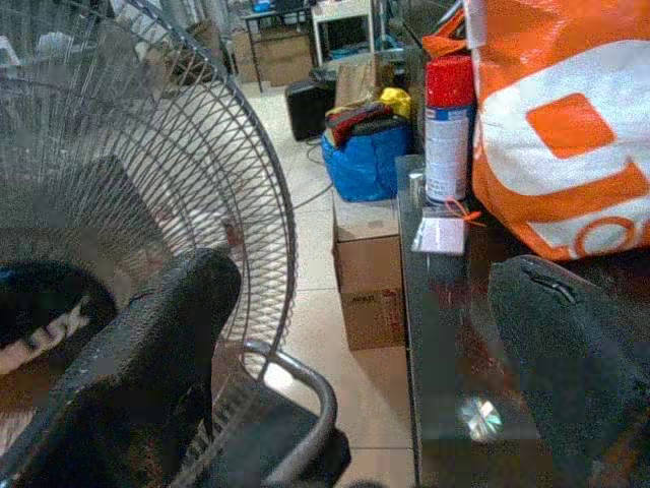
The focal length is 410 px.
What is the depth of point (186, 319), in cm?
7.3
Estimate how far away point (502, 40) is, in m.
0.386
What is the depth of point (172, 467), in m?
0.068
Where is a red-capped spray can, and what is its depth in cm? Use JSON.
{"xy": [450, 78], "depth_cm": 47.0}
